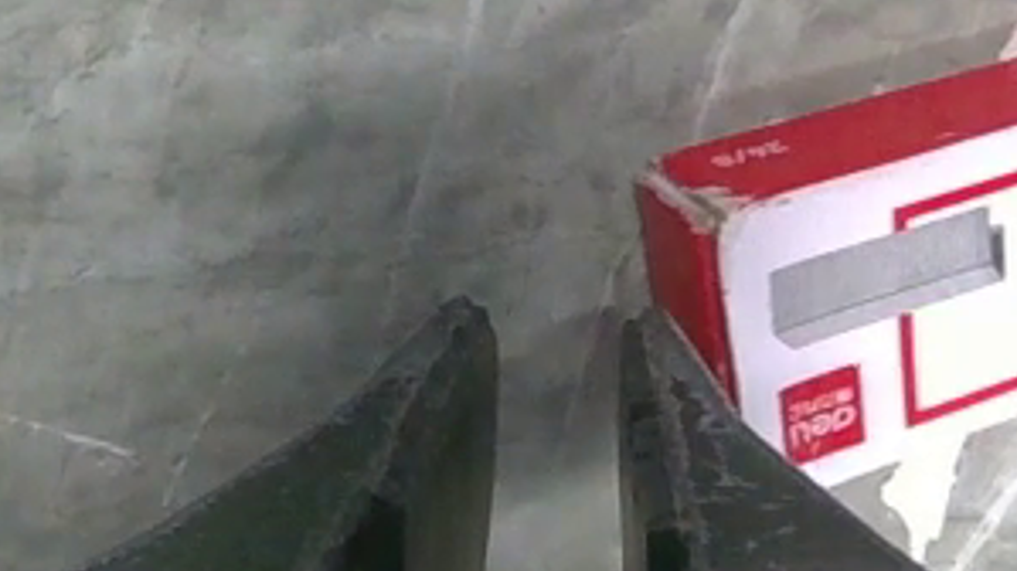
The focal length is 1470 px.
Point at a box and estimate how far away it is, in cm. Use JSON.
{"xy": [960, 246], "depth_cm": 15.8}
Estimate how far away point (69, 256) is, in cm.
13.7
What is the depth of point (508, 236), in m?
0.154
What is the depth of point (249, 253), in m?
0.144
